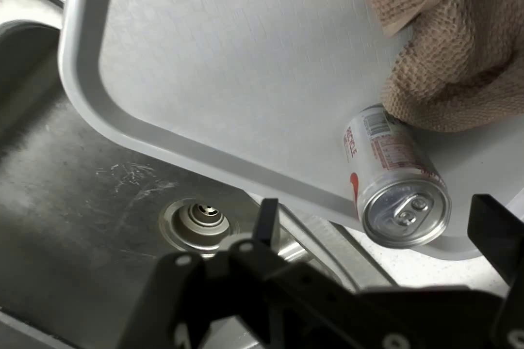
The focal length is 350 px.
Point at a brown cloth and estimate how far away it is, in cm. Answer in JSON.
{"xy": [475, 63], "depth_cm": 22.6}
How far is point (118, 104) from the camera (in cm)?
27.9
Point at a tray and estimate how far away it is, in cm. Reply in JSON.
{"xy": [237, 82], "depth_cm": 27.2}
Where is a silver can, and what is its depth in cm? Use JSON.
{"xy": [400, 177], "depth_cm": 20.3}
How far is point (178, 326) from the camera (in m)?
0.08
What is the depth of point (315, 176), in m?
0.32
